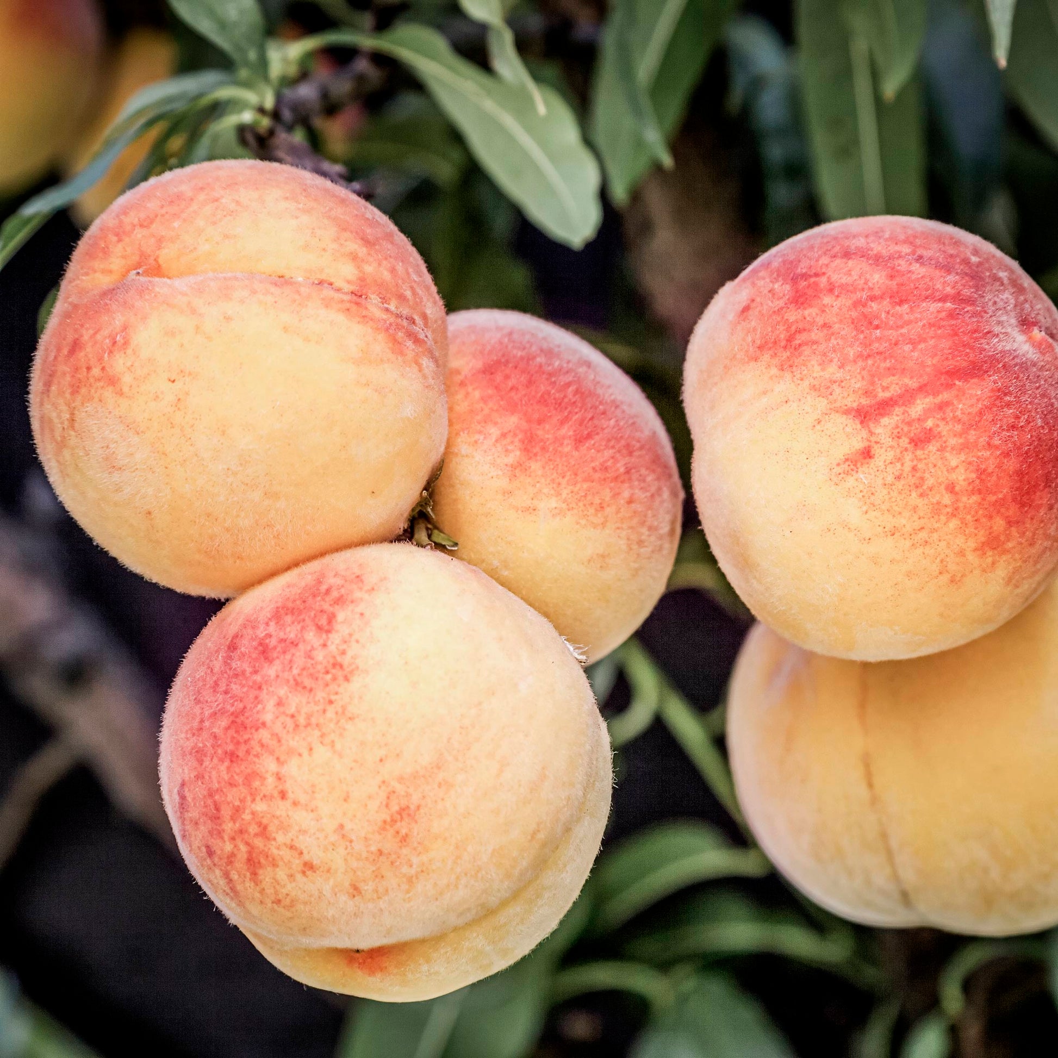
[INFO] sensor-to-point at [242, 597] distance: 27.1 centimetres
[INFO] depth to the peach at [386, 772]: 25.1 centimetres
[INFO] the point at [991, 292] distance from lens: 27.6 centimetres
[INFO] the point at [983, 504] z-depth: 26.8 centimetres
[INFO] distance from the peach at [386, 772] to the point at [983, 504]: 10.2 centimetres
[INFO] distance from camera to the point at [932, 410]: 26.7 centimetres
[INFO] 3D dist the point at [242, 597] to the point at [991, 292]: 13.0 centimetres
